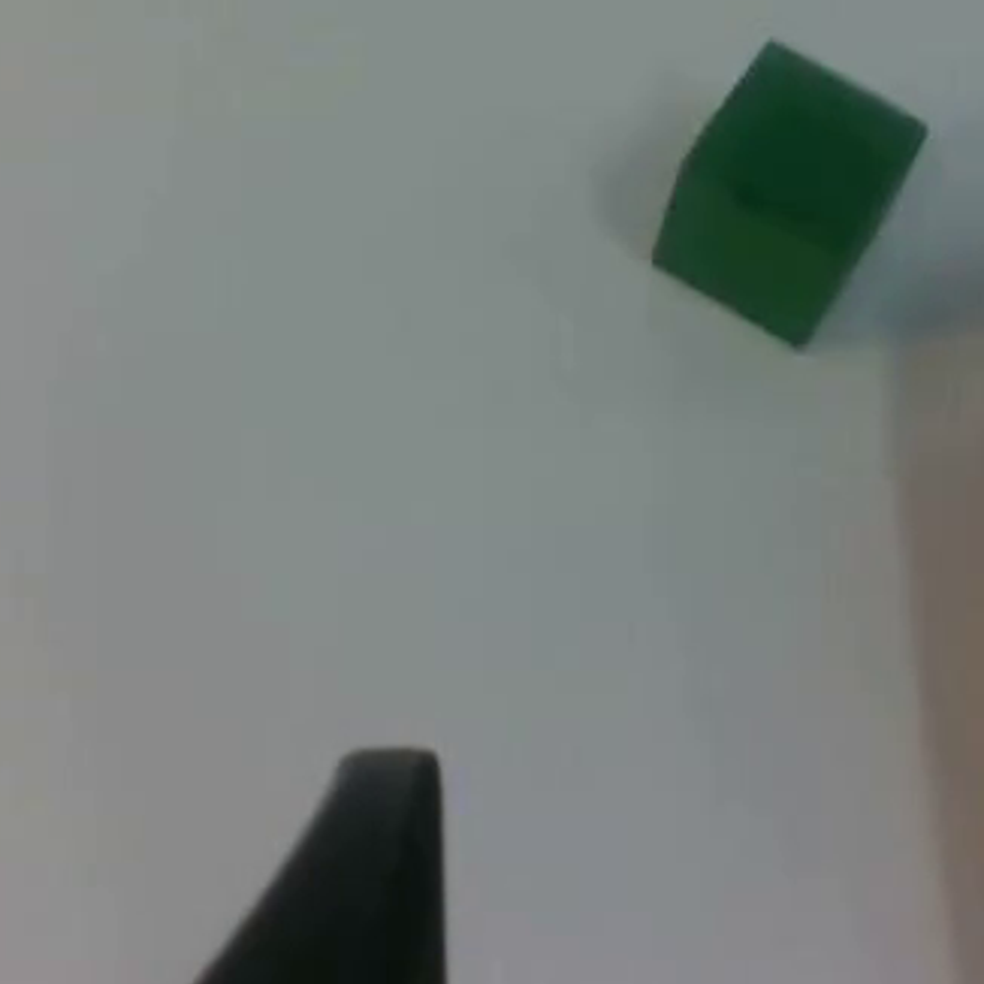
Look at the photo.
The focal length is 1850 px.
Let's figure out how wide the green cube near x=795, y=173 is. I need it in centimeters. 5.0 centimeters
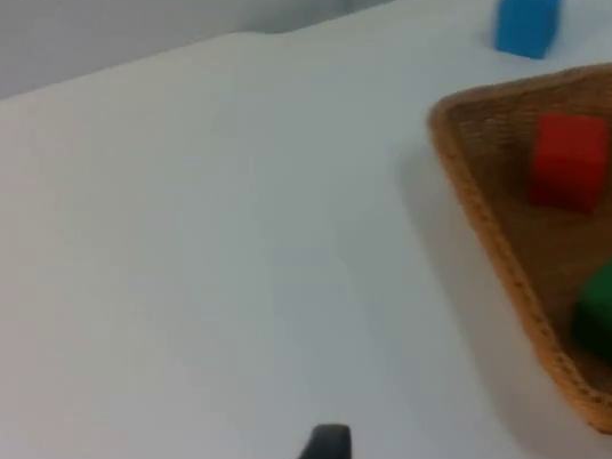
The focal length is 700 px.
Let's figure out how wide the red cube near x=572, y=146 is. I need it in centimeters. 5.0 centimeters
